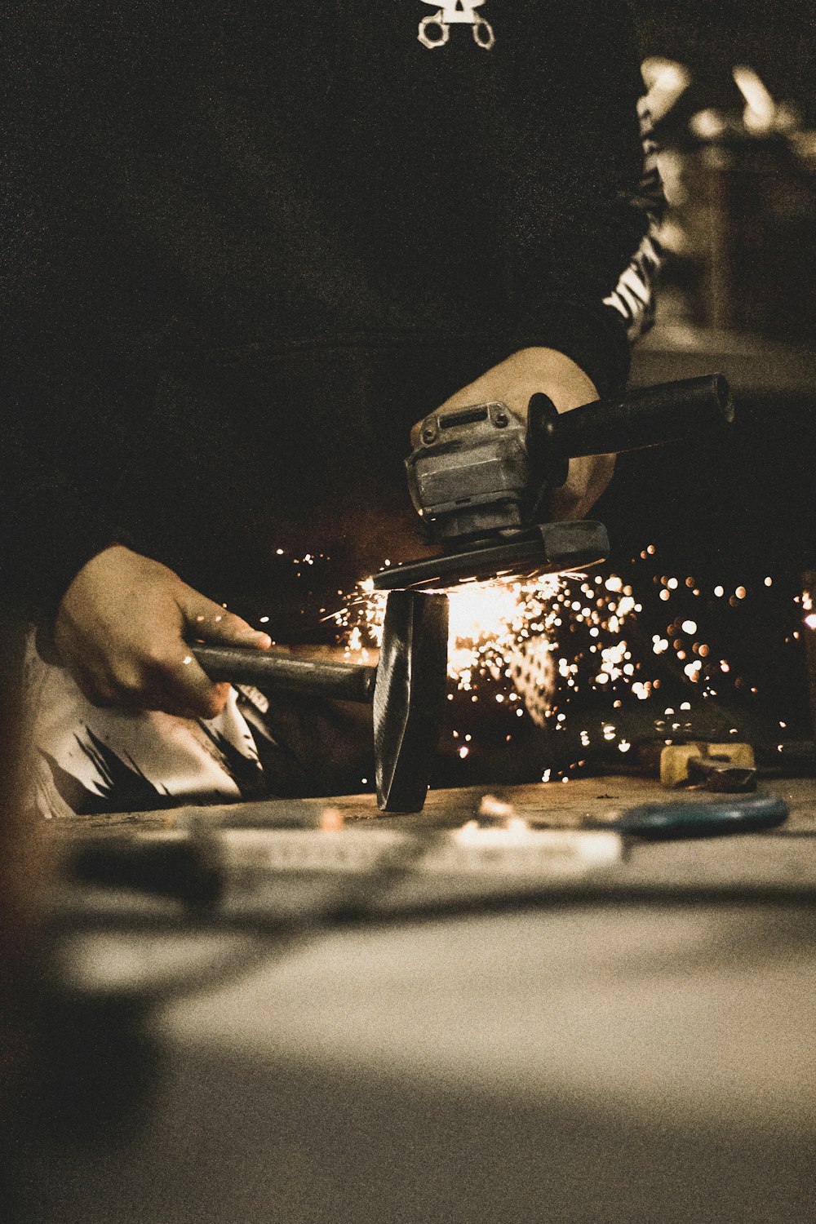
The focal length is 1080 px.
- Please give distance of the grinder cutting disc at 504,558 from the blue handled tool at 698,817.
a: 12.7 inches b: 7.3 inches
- b: 7.3 inches
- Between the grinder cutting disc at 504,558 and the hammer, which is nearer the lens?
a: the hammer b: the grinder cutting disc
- b: the grinder cutting disc
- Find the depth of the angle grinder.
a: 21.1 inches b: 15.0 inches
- a: 21.1 inches
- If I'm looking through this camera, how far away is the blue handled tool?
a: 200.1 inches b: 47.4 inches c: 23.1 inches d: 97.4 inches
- c: 23.1 inches
